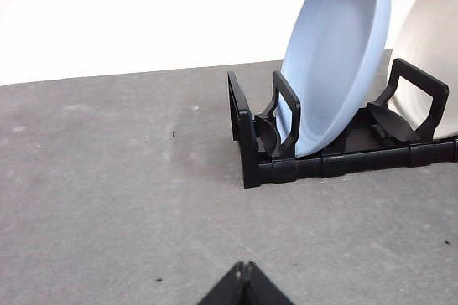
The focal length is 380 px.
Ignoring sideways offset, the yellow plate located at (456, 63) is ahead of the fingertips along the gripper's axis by 12.8 in.
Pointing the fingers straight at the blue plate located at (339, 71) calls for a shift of 3.6 in to the right and 2.2 in up.
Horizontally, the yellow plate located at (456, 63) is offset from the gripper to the right.
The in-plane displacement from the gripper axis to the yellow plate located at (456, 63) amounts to 8.8 in to the right and 2.5 in up.
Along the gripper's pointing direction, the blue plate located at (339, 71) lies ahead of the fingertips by 11.2 in.
